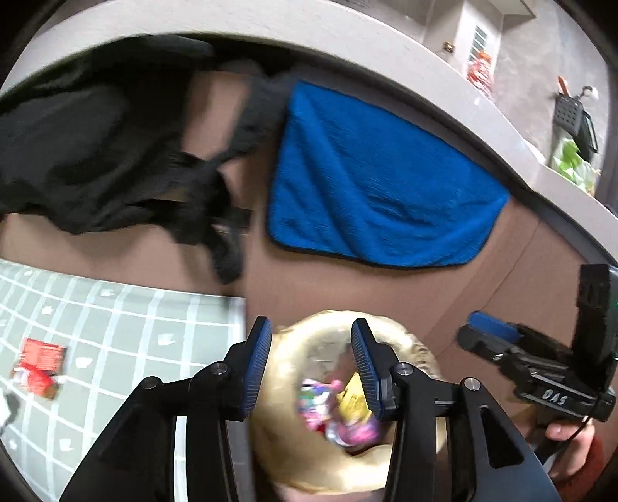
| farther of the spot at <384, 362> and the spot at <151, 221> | spot at <151, 221> |
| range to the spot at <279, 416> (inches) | 7.2 |
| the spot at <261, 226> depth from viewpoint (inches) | 9.4 |
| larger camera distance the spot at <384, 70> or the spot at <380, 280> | spot at <380, 280> |
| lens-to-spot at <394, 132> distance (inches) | 7.7 |
